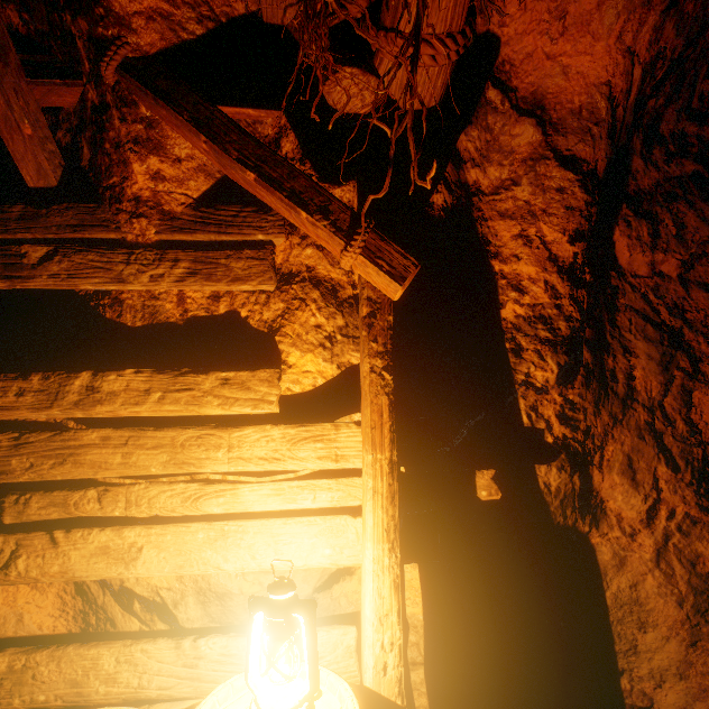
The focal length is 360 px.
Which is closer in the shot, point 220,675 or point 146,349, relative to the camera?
point 220,675

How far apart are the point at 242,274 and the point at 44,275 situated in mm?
1073

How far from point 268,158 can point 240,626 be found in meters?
2.69

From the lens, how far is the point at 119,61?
1.75 m

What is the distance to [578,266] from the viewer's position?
232 centimetres

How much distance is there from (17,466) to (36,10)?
7.59 feet

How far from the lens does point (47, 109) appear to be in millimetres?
2143

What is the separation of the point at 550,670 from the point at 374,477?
2.04 meters

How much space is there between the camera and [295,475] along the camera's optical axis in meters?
2.18

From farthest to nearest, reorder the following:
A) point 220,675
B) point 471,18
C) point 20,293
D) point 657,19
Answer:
1. point 20,293
2. point 657,19
3. point 220,675
4. point 471,18

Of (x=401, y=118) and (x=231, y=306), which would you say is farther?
(x=231, y=306)

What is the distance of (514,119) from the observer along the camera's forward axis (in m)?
2.22

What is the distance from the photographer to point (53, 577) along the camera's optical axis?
175 cm

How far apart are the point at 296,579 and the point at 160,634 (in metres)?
0.84

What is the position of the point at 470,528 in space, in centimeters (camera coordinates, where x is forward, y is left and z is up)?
(228, -74, -111)

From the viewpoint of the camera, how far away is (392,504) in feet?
5.46

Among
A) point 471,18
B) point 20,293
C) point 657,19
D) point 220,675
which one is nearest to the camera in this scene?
point 471,18

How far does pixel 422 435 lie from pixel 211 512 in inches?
46.7

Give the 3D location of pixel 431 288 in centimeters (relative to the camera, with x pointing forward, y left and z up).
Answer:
(214, -46, 39)

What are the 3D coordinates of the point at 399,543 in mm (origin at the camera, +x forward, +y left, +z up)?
(1652, -209, -870)

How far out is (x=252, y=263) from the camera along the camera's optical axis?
2072mm

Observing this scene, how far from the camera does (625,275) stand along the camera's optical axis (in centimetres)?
254

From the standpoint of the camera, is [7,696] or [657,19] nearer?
[7,696]
